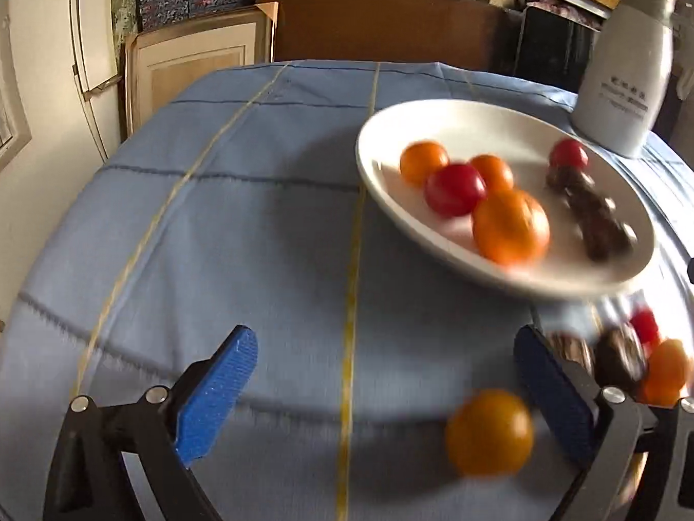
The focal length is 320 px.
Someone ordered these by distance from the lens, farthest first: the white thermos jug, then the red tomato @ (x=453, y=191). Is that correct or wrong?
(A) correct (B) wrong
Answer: (A) correct
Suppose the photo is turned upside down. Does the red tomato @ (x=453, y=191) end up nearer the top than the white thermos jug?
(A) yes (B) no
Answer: (A) yes
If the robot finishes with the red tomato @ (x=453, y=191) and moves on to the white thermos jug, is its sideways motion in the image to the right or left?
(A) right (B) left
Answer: (A) right
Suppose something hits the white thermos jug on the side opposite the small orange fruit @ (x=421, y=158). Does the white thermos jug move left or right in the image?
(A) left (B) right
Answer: (A) left
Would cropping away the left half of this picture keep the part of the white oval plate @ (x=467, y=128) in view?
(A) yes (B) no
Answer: (A) yes
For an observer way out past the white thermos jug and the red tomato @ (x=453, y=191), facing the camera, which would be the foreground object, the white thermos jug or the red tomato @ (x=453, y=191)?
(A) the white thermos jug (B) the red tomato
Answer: (A) the white thermos jug
